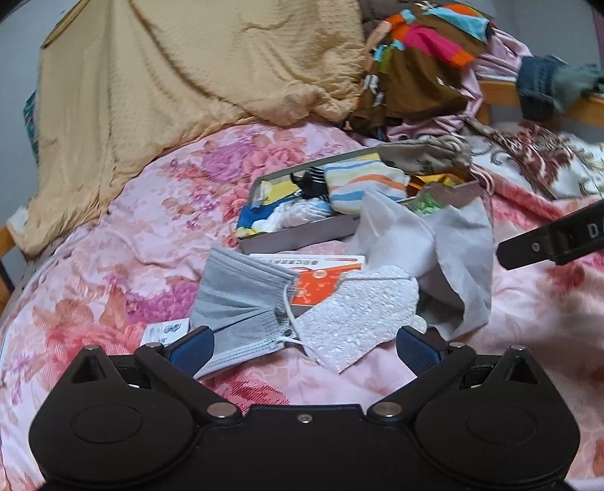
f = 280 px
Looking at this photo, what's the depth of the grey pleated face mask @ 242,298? 9.1 inches
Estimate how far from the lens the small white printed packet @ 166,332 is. 9.2 inches
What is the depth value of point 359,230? 11.8 inches
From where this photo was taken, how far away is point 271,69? 30.4 inches
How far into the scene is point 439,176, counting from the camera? 14.3 inches
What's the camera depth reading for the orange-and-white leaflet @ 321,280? 10.0 inches
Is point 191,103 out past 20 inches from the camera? yes
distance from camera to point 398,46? 20.1 inches
